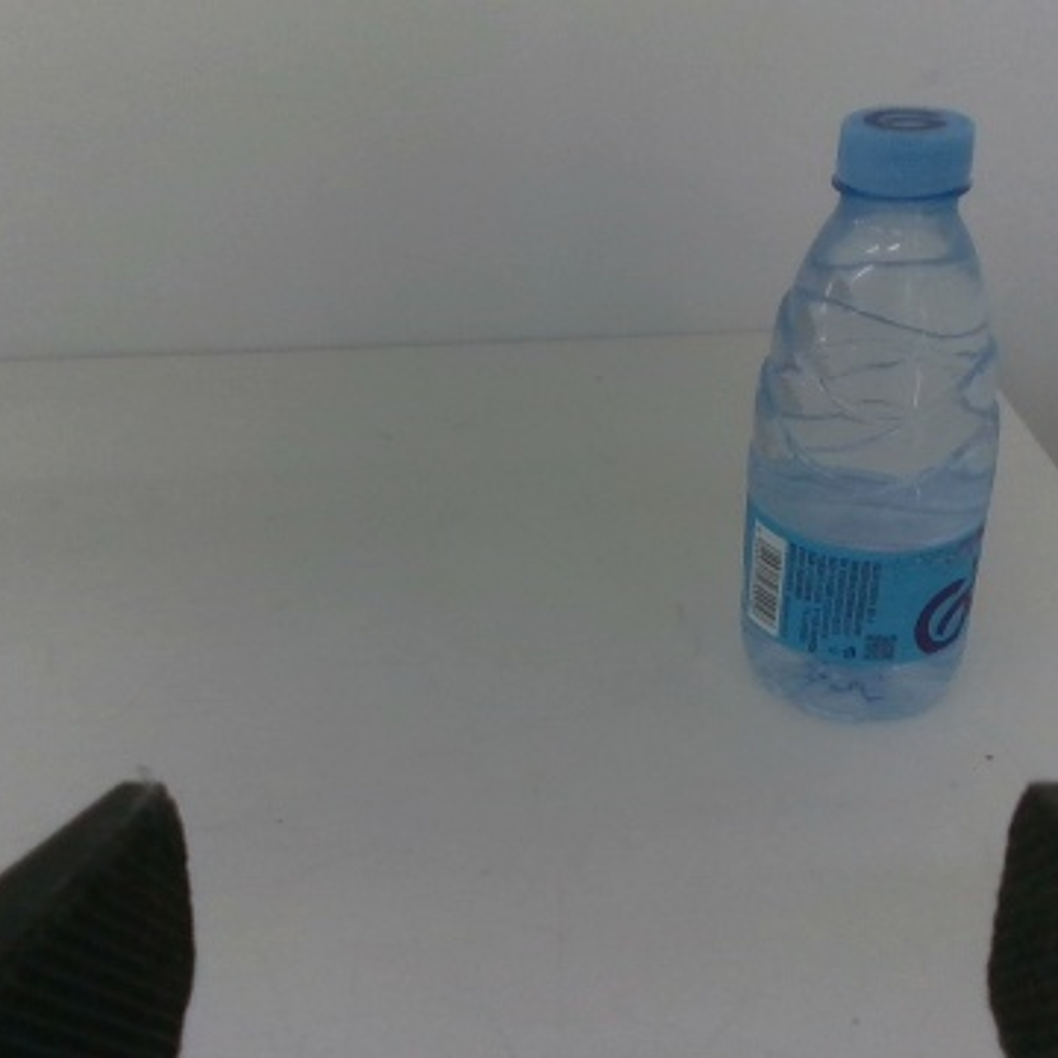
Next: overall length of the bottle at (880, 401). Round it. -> Roughly 0.17 meters.
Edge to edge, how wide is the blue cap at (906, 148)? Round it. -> Roughly 0.03 meters.
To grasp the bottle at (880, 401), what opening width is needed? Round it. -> Roughly 0.06 meters.
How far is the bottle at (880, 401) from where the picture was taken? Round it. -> Roughly 0.34 meters.
